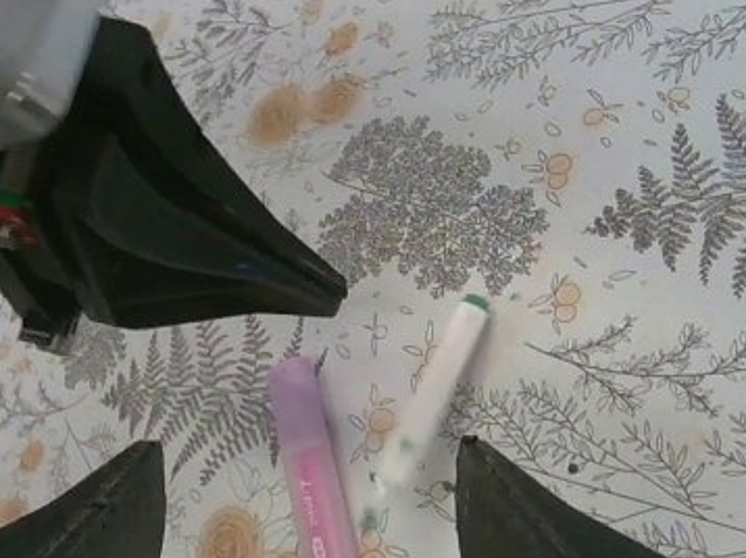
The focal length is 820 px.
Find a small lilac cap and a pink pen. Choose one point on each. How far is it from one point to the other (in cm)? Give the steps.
Small lilac cap: pixel (296, 390), depth ≈ 36.8 cm
Pink pen: pixel (328, 546), depth ≈ 33.7 cm
Offset in the image plane ≈ 6.5 cm
Depth offset = 36.8 − 33.7 = 3.1 cm
Distance = √(offset in the image plane² + depth offset²) = √(6.5² + 3.1²) = 7.2 cm
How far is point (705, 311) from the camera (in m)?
0.292
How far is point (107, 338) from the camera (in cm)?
48.9
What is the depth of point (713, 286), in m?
0.293
